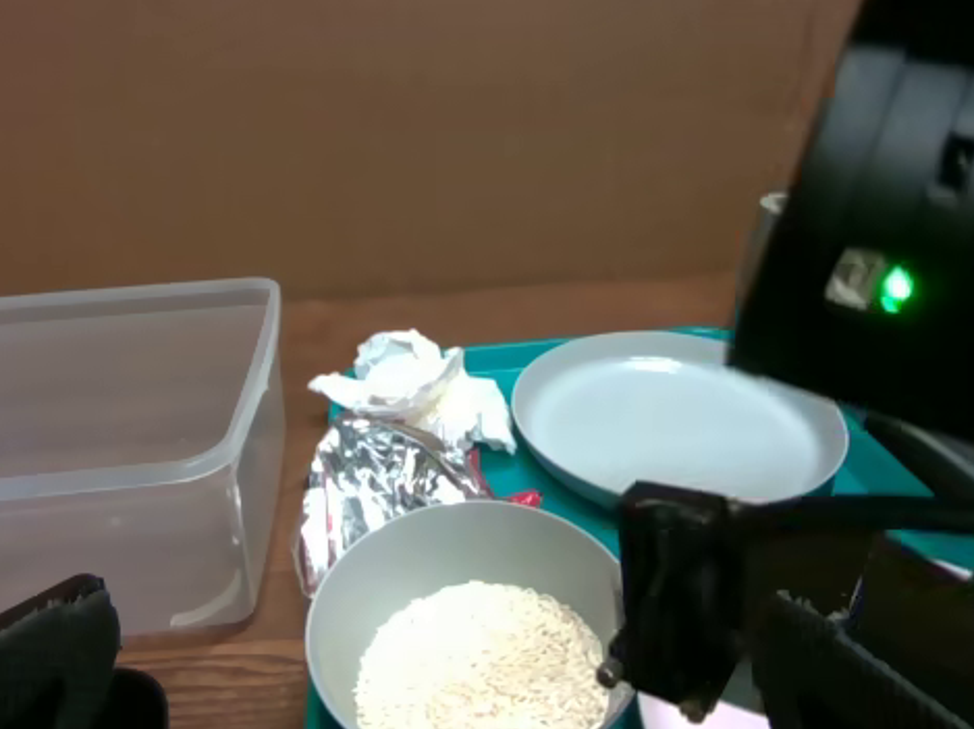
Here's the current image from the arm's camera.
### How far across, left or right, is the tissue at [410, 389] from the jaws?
left by 17 mm

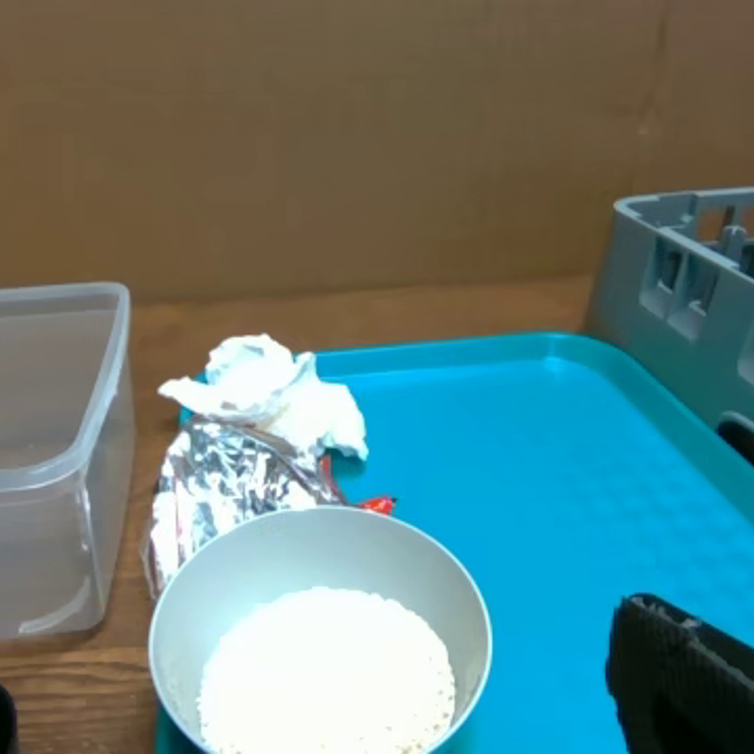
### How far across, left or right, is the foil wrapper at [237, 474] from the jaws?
left by 25 mm

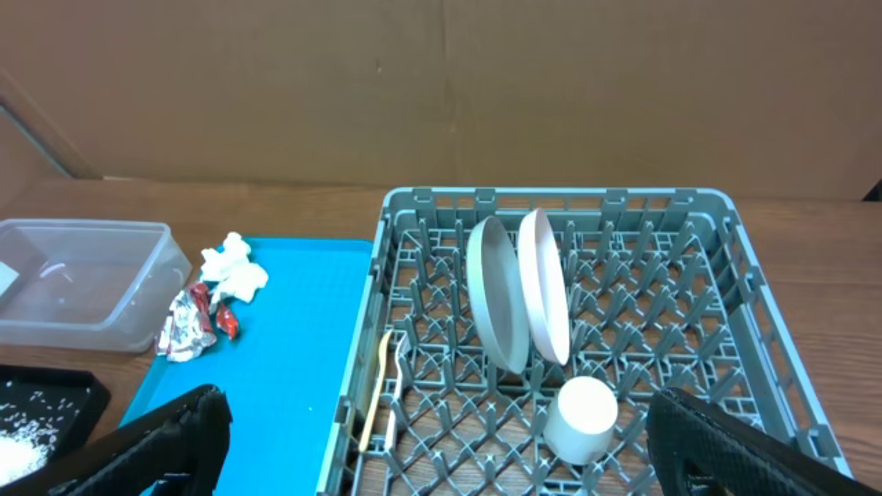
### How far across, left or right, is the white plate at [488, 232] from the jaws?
right by 57 mm

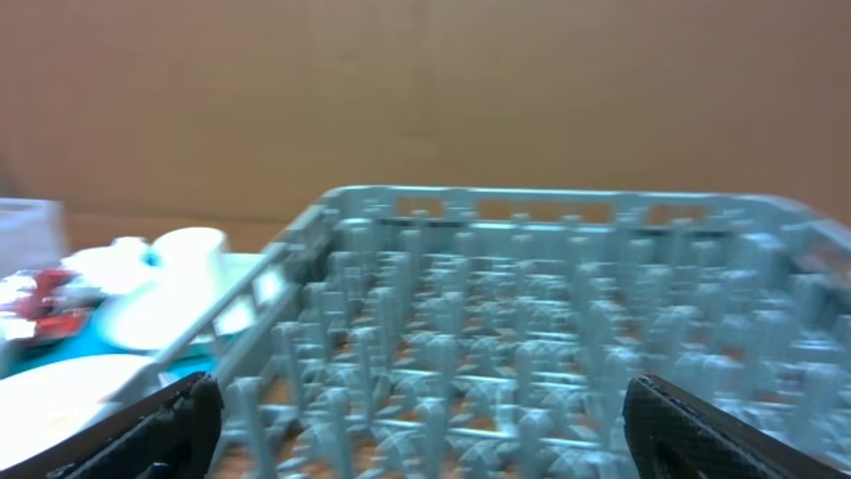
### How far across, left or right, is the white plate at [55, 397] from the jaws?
left by 289 mm

